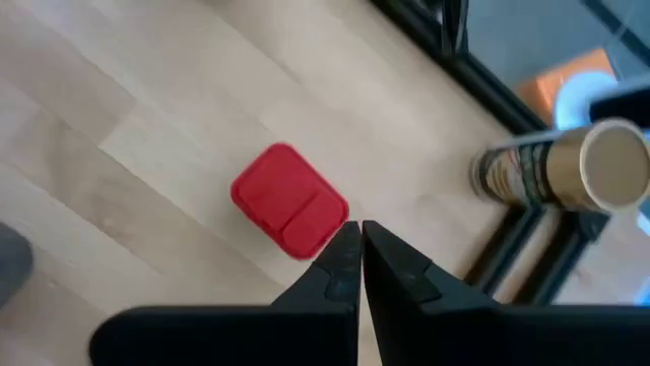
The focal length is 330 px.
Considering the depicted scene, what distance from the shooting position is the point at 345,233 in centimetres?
9.3

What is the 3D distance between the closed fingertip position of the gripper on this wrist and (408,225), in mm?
198

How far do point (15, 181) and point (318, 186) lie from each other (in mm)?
223

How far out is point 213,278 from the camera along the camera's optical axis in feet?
0.859

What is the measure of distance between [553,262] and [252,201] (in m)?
0.285

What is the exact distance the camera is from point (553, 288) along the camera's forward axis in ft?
0.986

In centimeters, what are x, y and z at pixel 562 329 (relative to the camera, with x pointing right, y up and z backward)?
(2.5, -1.6, -3.4)

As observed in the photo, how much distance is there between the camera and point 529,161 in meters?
0.239

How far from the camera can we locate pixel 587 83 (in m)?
1.005

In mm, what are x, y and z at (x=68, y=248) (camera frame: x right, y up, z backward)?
(-189, -49, -243)

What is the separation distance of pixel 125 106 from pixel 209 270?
14.3cm

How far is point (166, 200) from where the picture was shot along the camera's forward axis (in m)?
0.256

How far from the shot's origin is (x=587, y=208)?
0.212 meters

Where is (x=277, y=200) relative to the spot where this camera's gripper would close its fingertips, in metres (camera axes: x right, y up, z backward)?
(-0.037, 0.008, -0.084)

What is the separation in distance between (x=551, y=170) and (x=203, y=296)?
27.1 centimetres

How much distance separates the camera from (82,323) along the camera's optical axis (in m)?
0.243

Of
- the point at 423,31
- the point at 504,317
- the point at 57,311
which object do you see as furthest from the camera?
the point at 423,31

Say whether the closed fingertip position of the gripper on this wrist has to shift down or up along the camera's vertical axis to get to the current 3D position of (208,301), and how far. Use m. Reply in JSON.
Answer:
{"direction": "down", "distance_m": 0.076}

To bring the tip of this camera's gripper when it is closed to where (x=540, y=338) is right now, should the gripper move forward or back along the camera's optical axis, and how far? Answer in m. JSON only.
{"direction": "back", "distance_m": 0.074}

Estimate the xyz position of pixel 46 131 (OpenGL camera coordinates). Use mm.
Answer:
(-204, 37, -241)

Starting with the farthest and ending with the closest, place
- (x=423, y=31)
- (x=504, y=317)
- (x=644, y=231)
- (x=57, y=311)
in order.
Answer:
(x=644, y=231) → (x=423, y=31) → (x=57, y=311) → (x=504, y=317)

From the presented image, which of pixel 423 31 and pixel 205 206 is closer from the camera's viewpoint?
pixel 205 206

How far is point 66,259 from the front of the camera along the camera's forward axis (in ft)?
0.794

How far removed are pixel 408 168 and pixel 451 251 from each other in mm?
87

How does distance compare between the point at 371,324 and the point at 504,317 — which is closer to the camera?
the point at 504,317

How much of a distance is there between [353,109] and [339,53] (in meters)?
0.050

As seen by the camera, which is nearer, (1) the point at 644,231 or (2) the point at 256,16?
(2) the point at 256,16
